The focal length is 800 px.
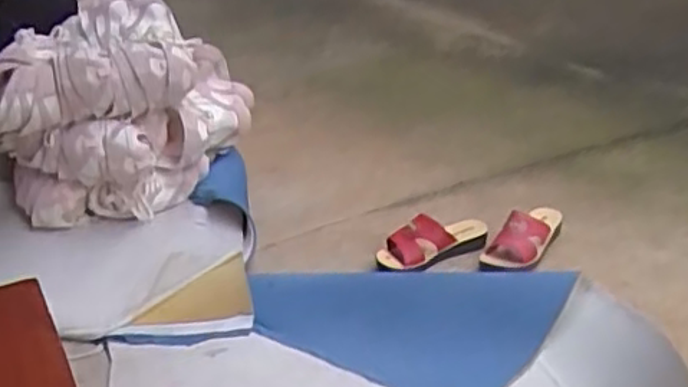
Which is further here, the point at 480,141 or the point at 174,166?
the point at 480,141

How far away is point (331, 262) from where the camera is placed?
148.6 cm

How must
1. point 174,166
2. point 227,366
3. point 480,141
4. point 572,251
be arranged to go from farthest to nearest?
point 480,141 → point 174,166 → point 572,251 → point 227,366

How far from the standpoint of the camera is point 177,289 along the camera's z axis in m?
1.390

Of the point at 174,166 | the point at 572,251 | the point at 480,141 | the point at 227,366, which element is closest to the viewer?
the point at 227,366

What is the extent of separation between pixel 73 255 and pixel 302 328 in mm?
570

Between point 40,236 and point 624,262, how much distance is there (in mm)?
1150

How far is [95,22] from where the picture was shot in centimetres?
172.1

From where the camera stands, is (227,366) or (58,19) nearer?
(227,366)

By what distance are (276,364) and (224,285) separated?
209mm

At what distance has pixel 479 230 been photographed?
1473mm

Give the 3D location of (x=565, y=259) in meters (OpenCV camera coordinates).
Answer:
(0.399, 0.119, 1.451)

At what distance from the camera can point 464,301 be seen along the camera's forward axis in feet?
4.177

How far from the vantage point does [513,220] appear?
1401mm

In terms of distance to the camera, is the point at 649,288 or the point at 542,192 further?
the point at 542,192

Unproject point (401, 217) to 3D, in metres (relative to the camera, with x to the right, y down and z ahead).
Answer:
(0.116, 0.049, 1.619)

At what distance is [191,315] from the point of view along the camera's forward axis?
53.19 inches

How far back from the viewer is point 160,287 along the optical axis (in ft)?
4.708

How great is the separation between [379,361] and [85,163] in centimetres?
70.3

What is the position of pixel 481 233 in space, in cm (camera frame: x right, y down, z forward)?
(25.2, 7.4, 146.8)

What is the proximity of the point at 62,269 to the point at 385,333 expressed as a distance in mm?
700

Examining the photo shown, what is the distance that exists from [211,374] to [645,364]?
626mm

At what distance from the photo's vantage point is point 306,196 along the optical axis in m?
1.671
